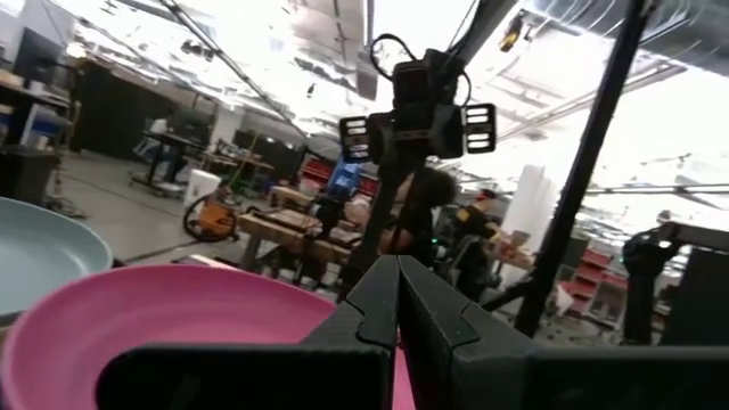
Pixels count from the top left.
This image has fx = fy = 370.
Please determine whether the spot at 322,96 is closer to the camera than the spot at 342,232. (yes/no) No.
distance camera the spot at 296,232
Measure in metres. Leave out the unit. 1.95
Given 0.32 m, is the spot at 319,303 nearer the camera than that? (yes/no) Yes.
Please identify which of the spot at 35,193 and the spot at 279,68 is nearest the camera. spot at 35,193
how far away is the spot at 319,126 from the spot at 279,68
Measure in metres. Leave out the unit. 1.07
Give the depth of the spot at 319,126 relative to the camera. Measure in metres. Leave out the unit. 5.82
